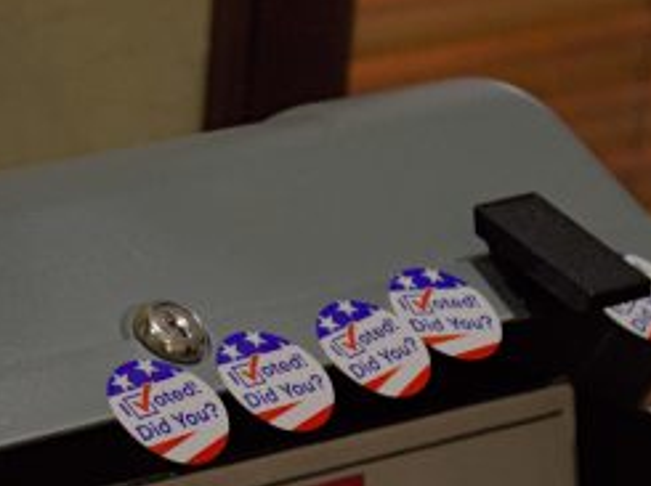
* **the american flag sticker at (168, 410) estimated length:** 4.9 centimetres
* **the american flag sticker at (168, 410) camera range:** 147.9 centimetres
